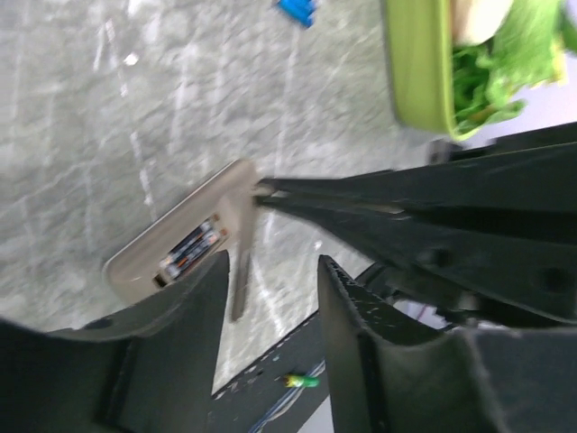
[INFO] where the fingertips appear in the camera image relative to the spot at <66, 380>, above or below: Above.
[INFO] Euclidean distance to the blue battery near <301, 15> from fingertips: 24.9 cm.
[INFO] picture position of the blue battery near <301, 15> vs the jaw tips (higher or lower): Higher.
